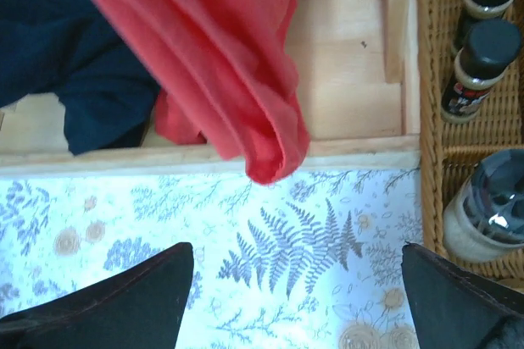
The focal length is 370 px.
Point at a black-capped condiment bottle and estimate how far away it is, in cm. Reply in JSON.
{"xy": [488, 52], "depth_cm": 26.8}
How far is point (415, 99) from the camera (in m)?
0.34
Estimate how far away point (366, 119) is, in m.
0.39
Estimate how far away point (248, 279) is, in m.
0.39
